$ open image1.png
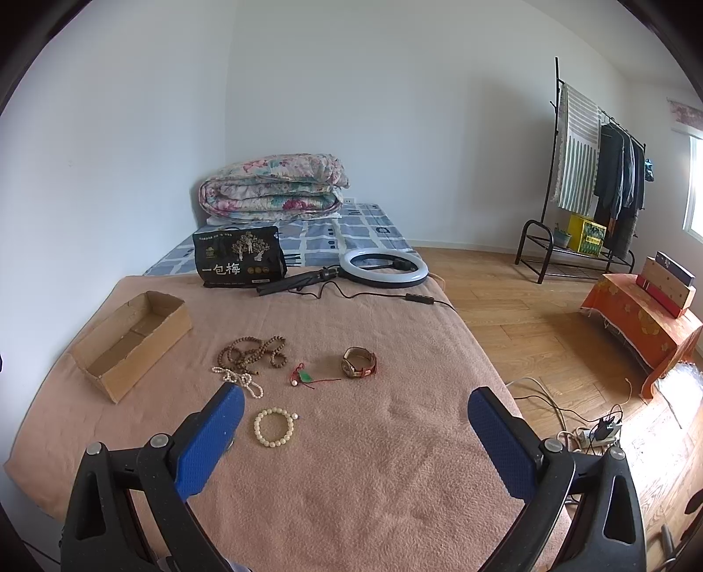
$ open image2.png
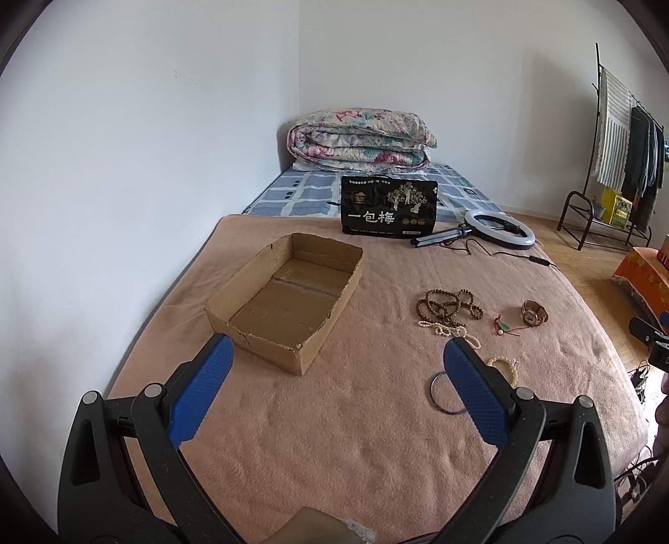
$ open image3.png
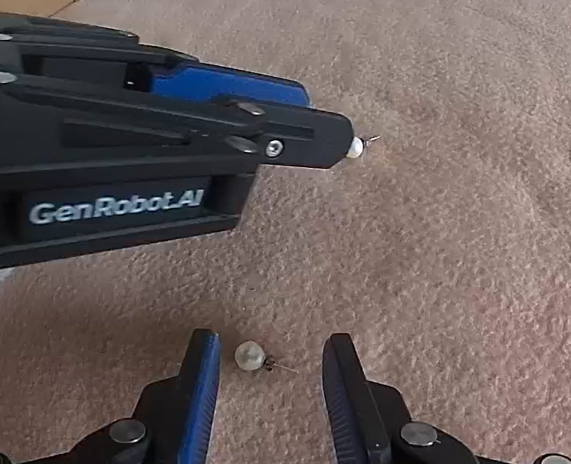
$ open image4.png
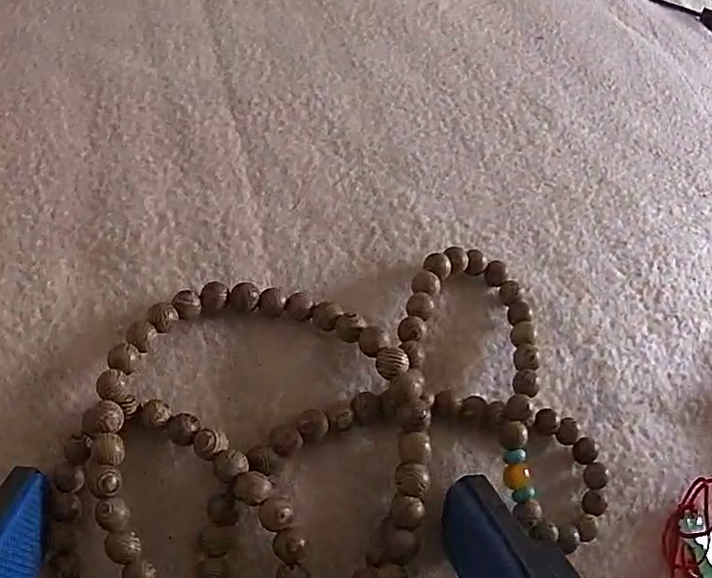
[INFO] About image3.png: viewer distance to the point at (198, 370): 0.09 m.
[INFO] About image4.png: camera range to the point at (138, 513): 0.10 m.
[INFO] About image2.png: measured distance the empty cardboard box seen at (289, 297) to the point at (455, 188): 1.03 m.
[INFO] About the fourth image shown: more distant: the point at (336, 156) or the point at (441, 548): The point at (336, 156).
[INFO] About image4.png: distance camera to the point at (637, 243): 0.18 m.
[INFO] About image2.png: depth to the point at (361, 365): 0.34 m.
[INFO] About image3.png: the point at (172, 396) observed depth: 0.09 m.
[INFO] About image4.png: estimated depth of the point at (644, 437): 0.14 m.
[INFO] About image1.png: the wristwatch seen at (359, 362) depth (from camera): 0.45 m.
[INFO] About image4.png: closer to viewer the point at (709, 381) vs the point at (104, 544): The point at (104, 544).
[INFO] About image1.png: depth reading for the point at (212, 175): 1.07 m.
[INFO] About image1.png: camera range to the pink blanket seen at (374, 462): 0.30 m.
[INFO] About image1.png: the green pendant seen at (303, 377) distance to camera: 0.41 m.
